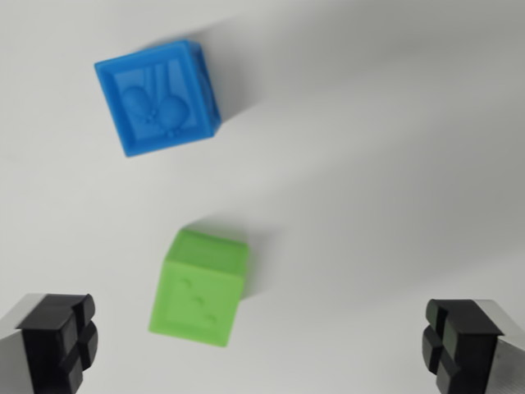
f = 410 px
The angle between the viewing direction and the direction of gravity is 17°.
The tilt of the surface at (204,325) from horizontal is 3°.
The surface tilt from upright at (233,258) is 1°.
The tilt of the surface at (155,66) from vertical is 84°.
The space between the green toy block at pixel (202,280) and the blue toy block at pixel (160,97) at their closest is 6.6 cm.
